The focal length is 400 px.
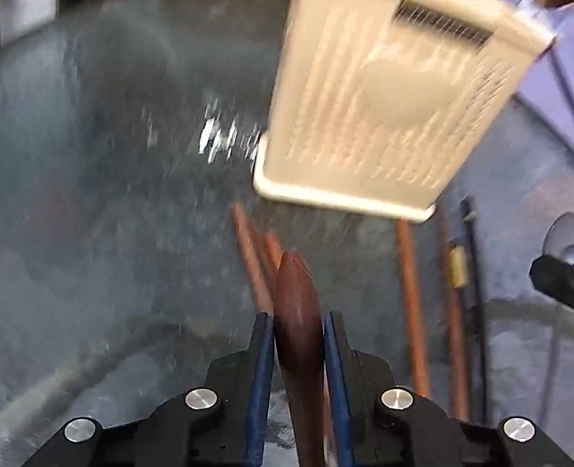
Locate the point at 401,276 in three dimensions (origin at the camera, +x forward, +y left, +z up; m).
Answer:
(0.251, -0.074, -0.028)

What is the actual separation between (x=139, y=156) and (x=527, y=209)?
34.4 centimetres

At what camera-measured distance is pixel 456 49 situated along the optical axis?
0.177m

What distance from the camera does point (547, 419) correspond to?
7.97 inches

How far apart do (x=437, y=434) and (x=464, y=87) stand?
0.624ft

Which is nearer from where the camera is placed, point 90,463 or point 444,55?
point 90,463

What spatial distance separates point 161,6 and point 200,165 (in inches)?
12.40

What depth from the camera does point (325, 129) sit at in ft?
0.741

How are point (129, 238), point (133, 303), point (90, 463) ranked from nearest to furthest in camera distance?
point (90, 463)
point (133, 303)
point (129, 238)

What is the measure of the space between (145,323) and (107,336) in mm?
22

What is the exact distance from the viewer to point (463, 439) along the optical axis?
2.53 inches

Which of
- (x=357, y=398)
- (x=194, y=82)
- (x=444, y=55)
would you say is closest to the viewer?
(x=357, y=398)

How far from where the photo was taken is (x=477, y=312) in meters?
0.247

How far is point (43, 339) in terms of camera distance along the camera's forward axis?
175 mm

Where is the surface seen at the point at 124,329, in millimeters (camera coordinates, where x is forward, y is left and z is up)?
(192, 85, -50)

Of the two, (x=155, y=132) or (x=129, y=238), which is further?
(x=155, y=132)

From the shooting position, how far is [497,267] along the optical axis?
10.92 inches

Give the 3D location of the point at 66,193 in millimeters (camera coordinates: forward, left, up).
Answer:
(234, 146, 25)

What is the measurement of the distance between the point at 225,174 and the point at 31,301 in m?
0.154

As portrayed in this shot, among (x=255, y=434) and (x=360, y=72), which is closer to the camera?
(x=255, y=434)

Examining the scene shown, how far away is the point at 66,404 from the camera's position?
15.9cm

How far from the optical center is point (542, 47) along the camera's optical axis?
0.549 feet

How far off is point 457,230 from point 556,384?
0.469ft
